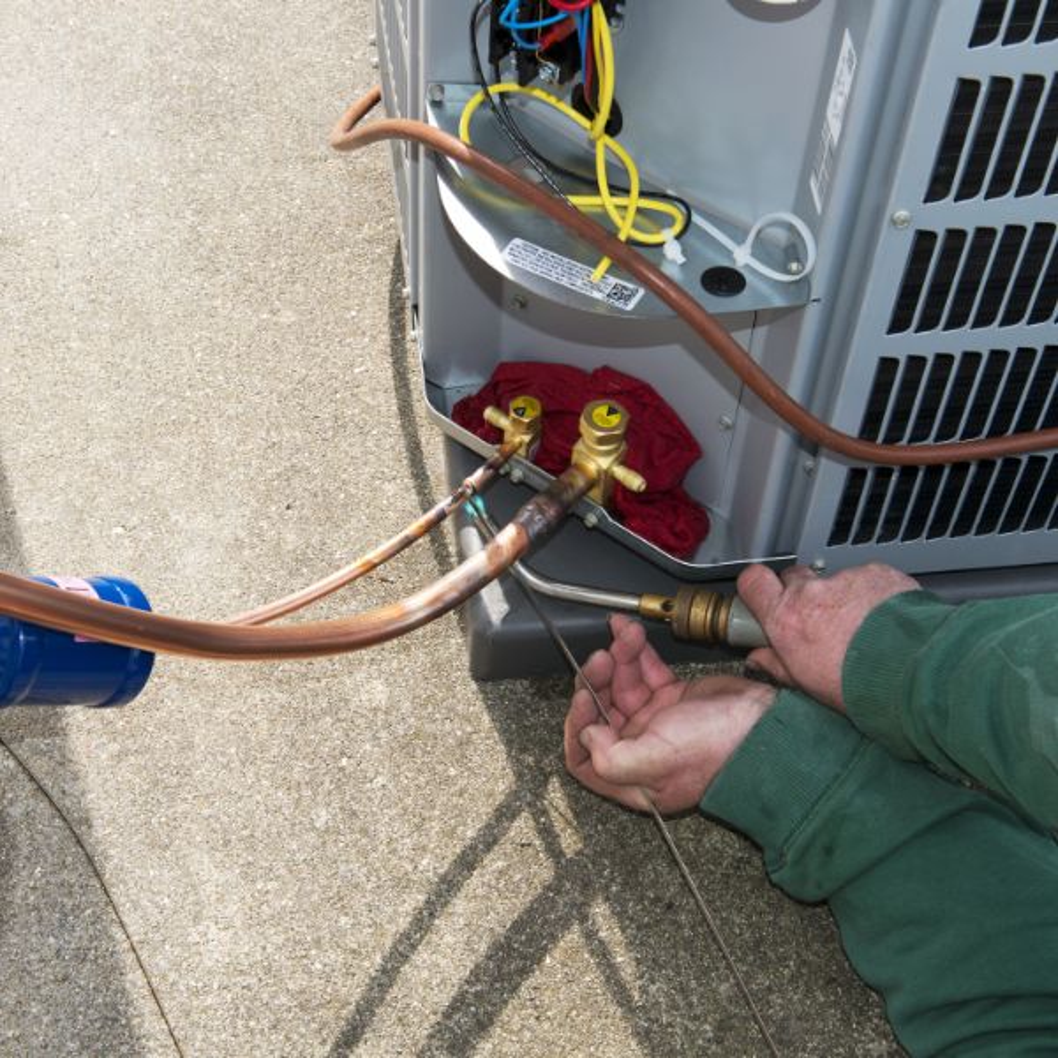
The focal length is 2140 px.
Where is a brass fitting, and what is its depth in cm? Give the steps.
Position in the image: (605, 450)
Opposite edges: (596, 401), (609, 503)
Apparent span = √((609 - 596)² + (503 - 401)²) = 103 px
Actual span ≈ 7.1 cm
Distance from the camera = focal length × actual span / apparent span = 2140 × 7.1 / 103 = 147.5 cm
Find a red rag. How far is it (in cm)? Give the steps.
Position in the image: (644, 441)
Opposite edges: (498, 367), (707, 515)
Apparent span = √((707 - 498)² + (515 - 367)²) = 256 px
Actual span ≈ 18.7 cm
Distance from the camera = focal length × actual span / apparent span = 2140 × 18.7 / 256 = 156.3 cm
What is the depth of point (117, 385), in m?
1.802
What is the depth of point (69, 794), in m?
1.517
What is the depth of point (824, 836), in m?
1.352
